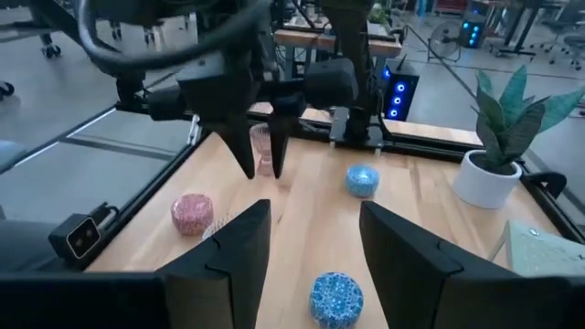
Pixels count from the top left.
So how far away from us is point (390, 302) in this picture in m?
0.082 metres

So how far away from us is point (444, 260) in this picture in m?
0.063 metres

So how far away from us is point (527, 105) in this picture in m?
0.460 metres

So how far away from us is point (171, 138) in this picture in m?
2.279 metres

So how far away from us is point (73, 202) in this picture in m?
1.637 metres

